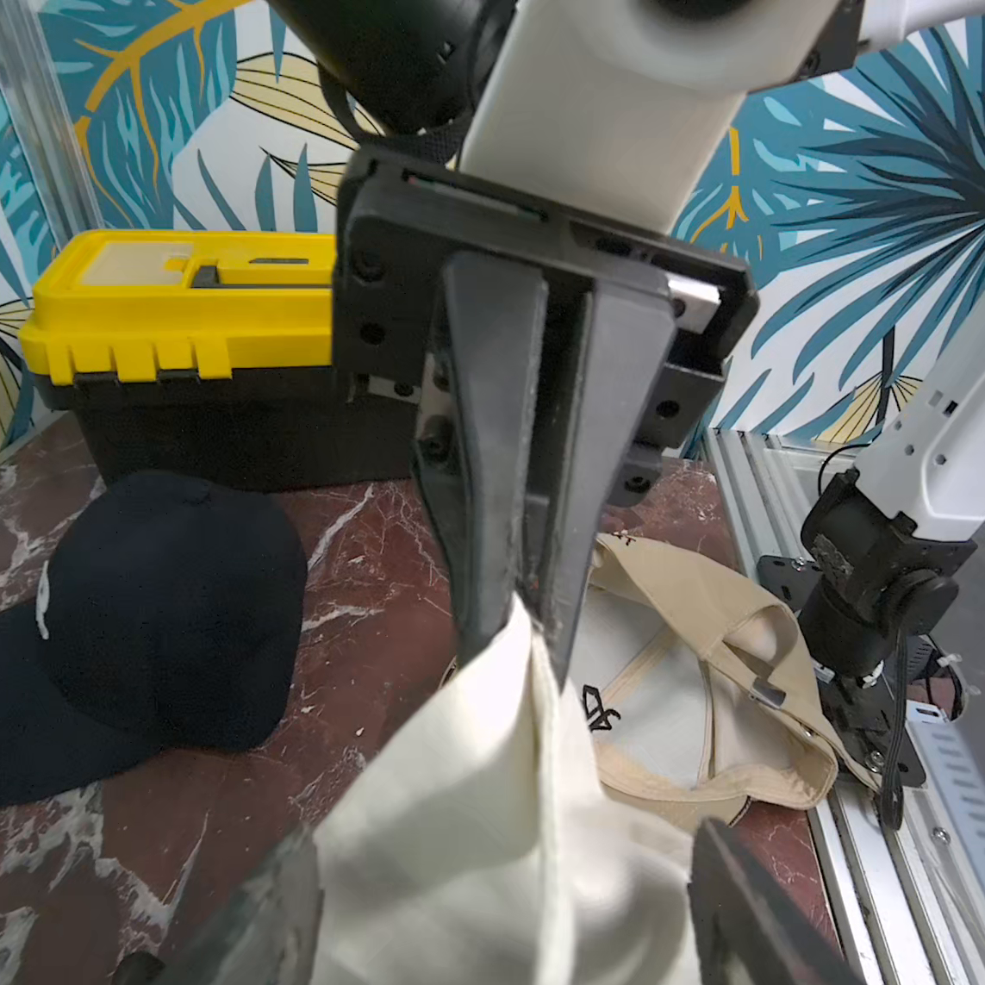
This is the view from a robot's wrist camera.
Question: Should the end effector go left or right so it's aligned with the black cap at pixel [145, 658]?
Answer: left

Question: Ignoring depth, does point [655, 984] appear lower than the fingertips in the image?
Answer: yes

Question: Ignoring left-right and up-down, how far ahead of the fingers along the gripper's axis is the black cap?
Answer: about 7.8 in

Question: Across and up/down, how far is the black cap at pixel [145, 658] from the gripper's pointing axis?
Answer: left 8.1 in and down 5.1 in

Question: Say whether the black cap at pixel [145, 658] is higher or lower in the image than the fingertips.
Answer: higher

